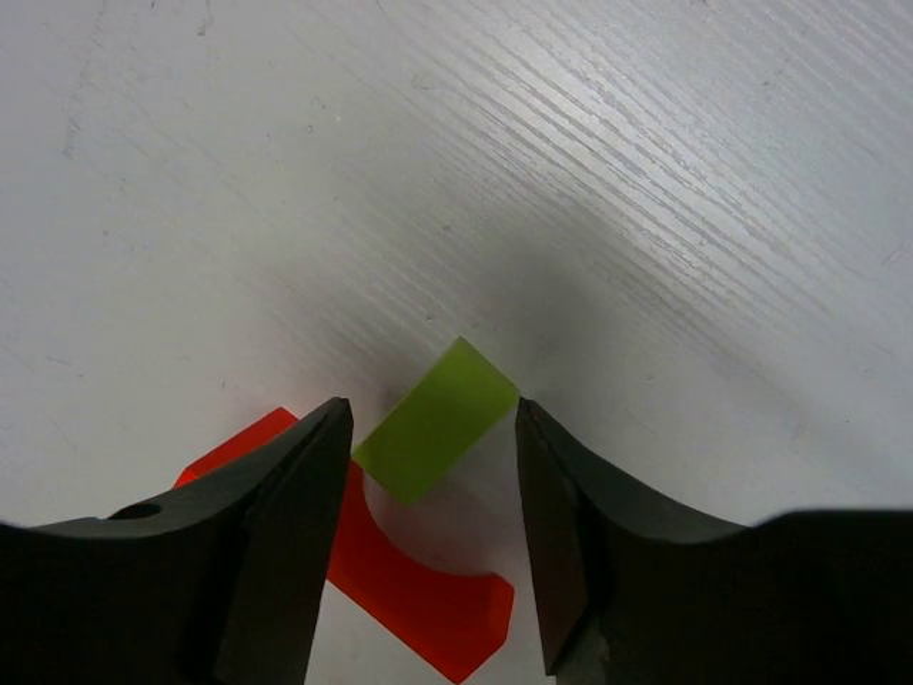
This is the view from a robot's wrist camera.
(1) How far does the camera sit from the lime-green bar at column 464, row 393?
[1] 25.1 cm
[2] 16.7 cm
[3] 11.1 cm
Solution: 2
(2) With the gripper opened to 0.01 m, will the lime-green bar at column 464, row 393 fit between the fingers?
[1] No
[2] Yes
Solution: 1
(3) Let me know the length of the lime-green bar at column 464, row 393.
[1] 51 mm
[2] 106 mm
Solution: 1
